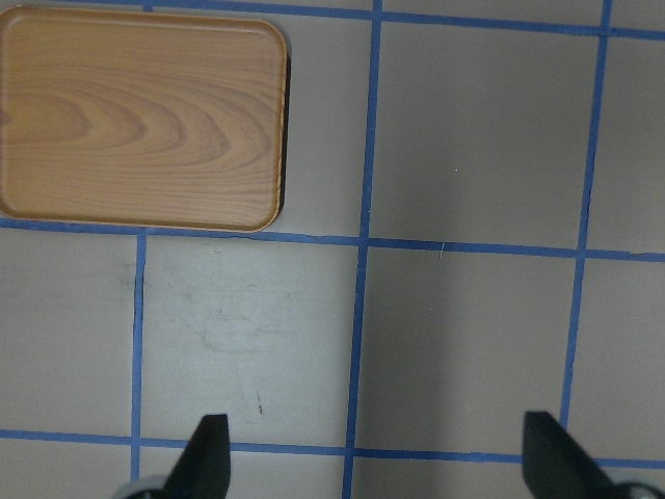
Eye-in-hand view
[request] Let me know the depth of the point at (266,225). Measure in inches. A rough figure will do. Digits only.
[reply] 20
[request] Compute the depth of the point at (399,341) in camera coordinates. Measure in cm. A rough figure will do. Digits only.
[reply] 54
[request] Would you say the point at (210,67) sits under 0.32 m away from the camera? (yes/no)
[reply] No
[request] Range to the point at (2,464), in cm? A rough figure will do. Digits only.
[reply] 54
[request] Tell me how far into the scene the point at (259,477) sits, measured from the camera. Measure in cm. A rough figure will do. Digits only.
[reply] 55
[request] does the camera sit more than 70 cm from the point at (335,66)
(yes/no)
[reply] No
